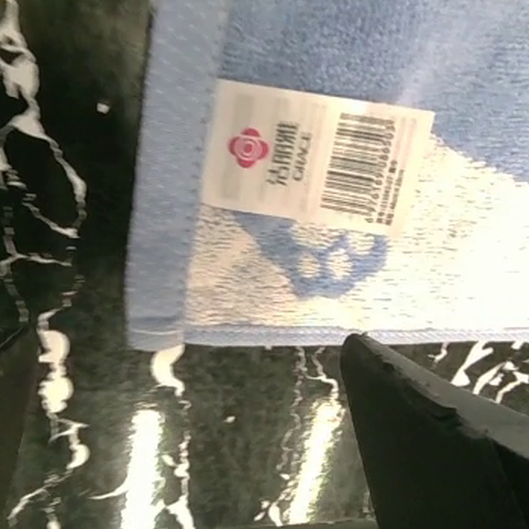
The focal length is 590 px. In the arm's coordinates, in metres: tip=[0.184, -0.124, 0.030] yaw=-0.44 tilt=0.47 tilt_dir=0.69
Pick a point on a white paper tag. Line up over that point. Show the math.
White paper tag: at (300, 156)
Where the gripper would land: (173, 306)
Error right in the picture ≈ 0.034 m
Error up in the picture ≈ 0.043 m
Picture right, in the arm's axes = (cos(yaw), sin(yaw)) = (cos(-0.44), sin(-0.44)) = (0.905, -0.426)
Picture up, in the arm's axes = (-sin(yaw), cos(yaw)) = (0.426, 0.905)
Move = error right * picture right + error up * picture up = 0.034 * (0.905, -0.426) + 0.043 * (0.426, 0.905) = (0.049, 0.024) m
Goal = tip + move = (0.184, -0.124) + (0.049, 0.024) = (0.233, -0.100) m
Length of the move = sqrt(0.049^2 + 0.024^2) = 0.055 m
Already lined up (within 0.02 m)? 0.055 >= 0.02, so no
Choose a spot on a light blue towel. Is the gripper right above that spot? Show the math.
Light blue towel: at (522, 23)
Where the gripper would land: (173, 306)
Error right in the picture ≈ 0.092 m
Error up in the picture ≈ 0.075 m
Picture right, in the arm's axes = (cos(yaw), sin(yaw)) = (cos(-0.44), sin(-0.44)) = (0.905, -0.426)
Picture up, in the arm's axes = (-sin(yaw), cos(yaw)) = (0.426, 0.905)
Move = error right * picture right + error up * picture up = 0.092 * (0.905, -0.426) + 0.075 * (0.426, 0.905) = (0.115, 0.029) m
Goal = tip + move = (0.184, -0.124) + (0.115, 0.029) = (0.299, -0.095) m
Length of the move = sqrt(0.115^2 + 0.029^2) = 0.119 m
Lined up (within 0.02 m)? 0.119 >= 0.02, so no
